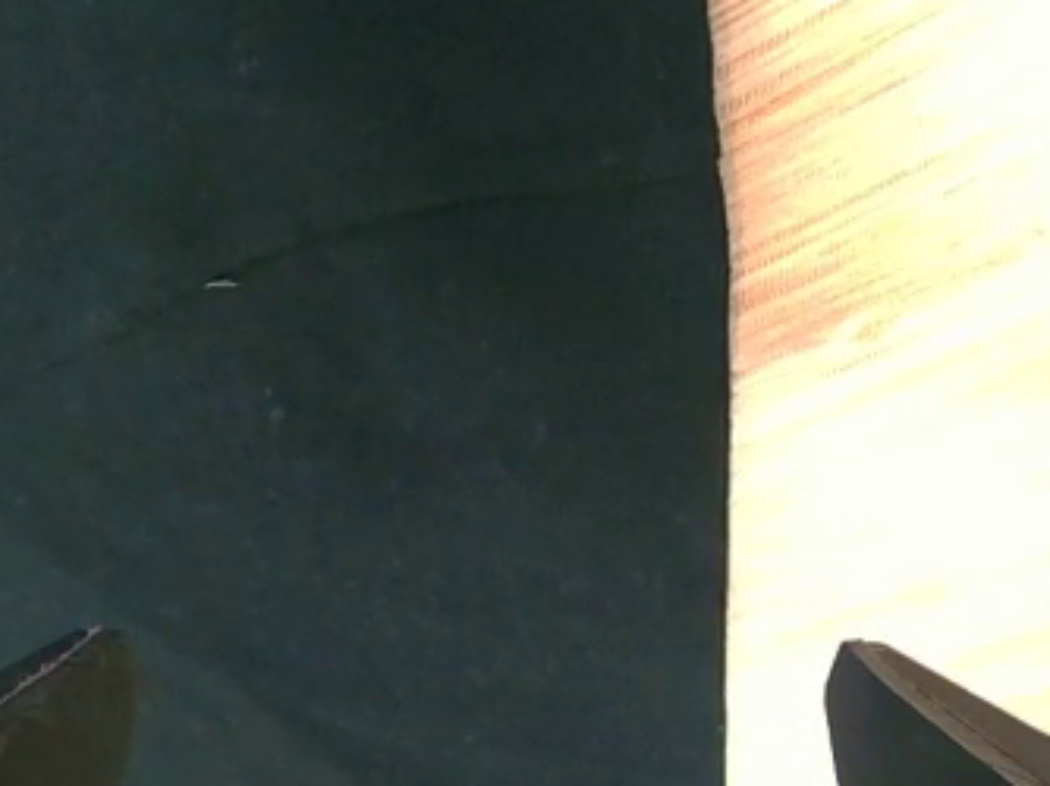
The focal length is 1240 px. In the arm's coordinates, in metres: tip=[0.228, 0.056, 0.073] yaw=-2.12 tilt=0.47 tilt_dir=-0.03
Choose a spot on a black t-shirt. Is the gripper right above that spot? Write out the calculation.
Black t-shirt: at (146, 196)
Spot straight below the gripper: (571, 460)
Gap right in the picture ~ -0.070 m
Gap up in the picture ~ 0.039 m
Picture right, in the arm's axes = (cos(yaw), sin(yaw)) = (cos(-2.12), sin(-2.12)) = (-0.522, -0.853)
Picture up, in the arm's axes = (-sin(yaw), cos(yaw)) = (0.853, -0.522)
Move = gap right * picture right + gap up * picture up = -0.070 * (-0.522, -0.853) + 0.039 * (0.853, -0.522) = (0.070, 0.039) m
Goal = tip + move = (0.228, 0.056) + (0.070, 0.039) = (0.298, 0.095) m
Length of the move = sqrt(0.070**2 + 0.039**2) = 0.080 m
Lined up (within 0.02 m)? 0.080 >= 0.02, so no
